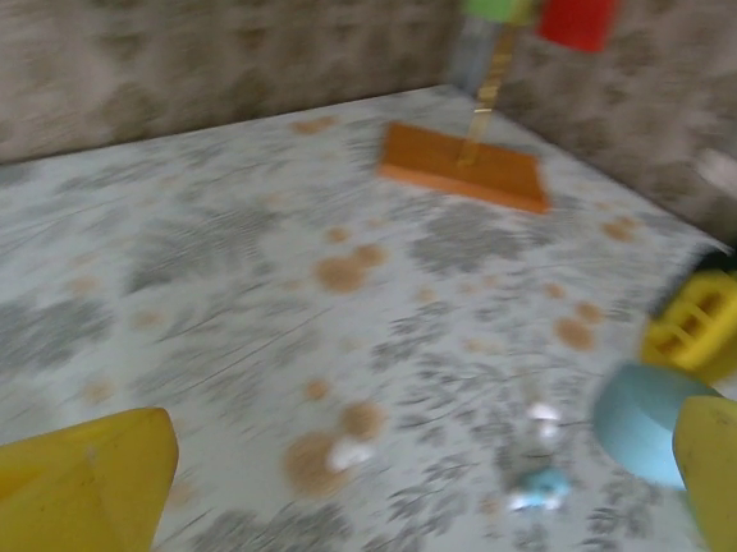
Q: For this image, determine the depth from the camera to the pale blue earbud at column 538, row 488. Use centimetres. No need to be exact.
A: About 32 centimetres from the camera.
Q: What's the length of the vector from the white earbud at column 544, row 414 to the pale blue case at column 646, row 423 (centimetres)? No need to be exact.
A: It comes to 23 centimetres.
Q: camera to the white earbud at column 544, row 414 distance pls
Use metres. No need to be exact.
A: Approximately 0.38 metres.
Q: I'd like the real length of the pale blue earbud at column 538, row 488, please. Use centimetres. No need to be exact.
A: Around 4 centimetres long.
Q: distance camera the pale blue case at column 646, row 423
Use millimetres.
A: 158 millimetres from the camera.
